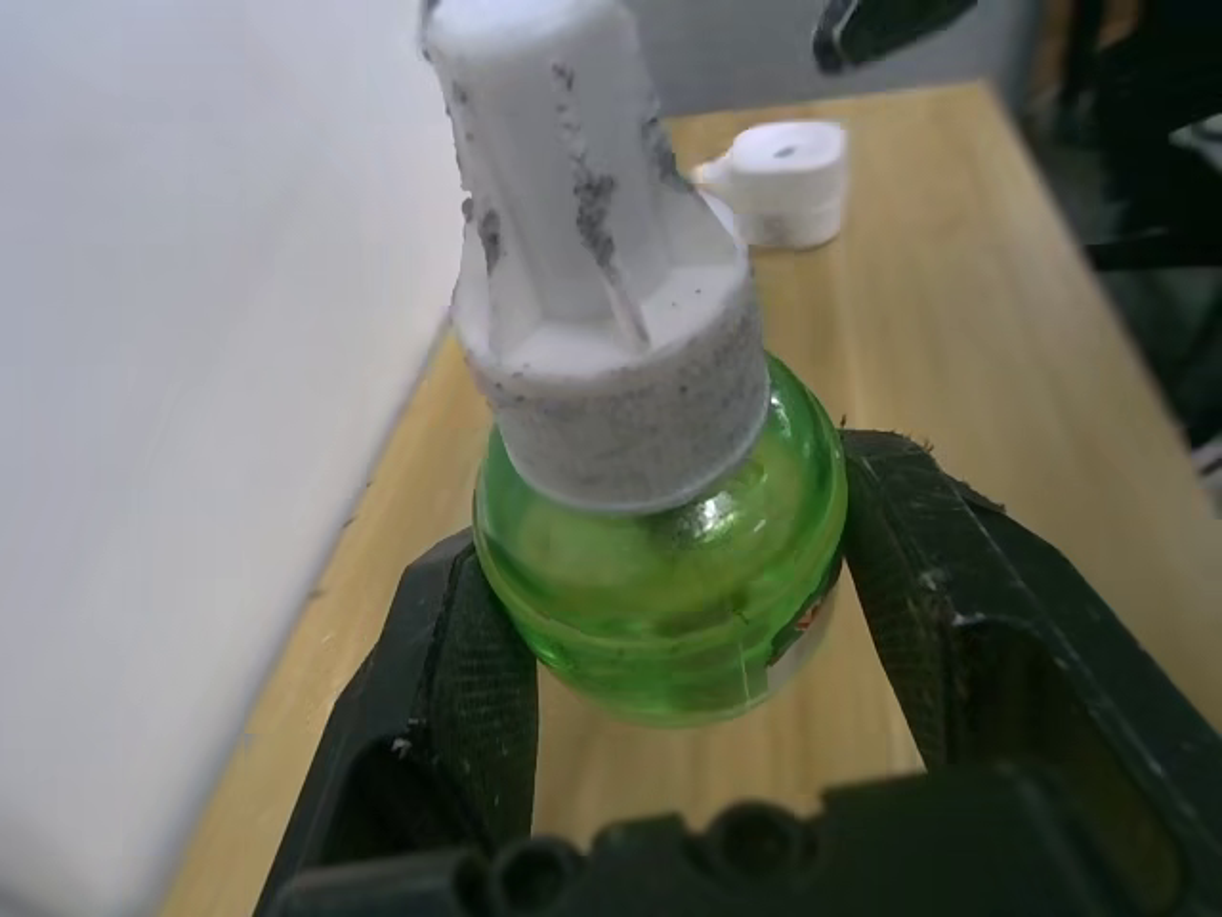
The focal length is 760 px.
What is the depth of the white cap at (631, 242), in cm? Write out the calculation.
True span ≈ 2.3 cm
Edge pixels: (461, 267), (723, 230)
Span in pixels = √((723 - 461)² + (267 - 230)²) = 265 px
Depth = focal length · true span / span in pixels = 760 · 2.3 / 265 = 6.6 cm
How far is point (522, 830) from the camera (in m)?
0.08
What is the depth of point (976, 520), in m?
0.07
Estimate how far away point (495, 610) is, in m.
0.08
